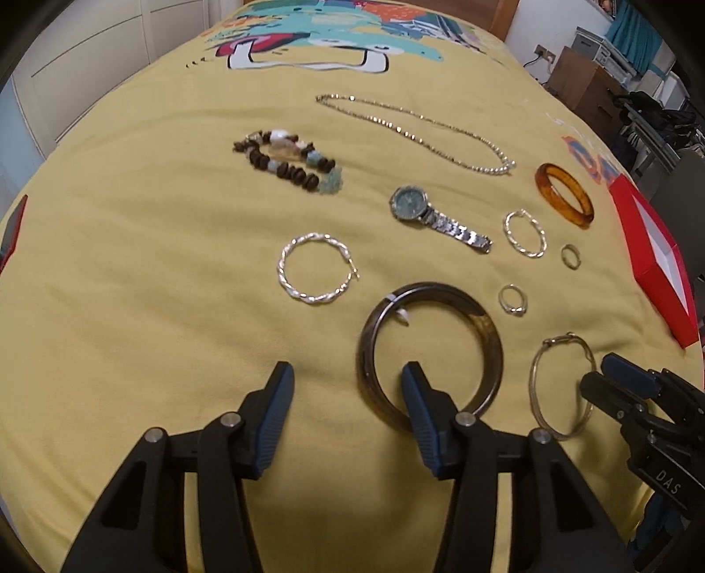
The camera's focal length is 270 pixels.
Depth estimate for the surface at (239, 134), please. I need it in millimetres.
173 millimetres
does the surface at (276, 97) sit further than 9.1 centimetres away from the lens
Yes
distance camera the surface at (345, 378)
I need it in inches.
4.6 inches
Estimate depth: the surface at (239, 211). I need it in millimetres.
144 millimetres
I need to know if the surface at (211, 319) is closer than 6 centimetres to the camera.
No
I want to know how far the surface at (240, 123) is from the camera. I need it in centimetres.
17.9 centimetres
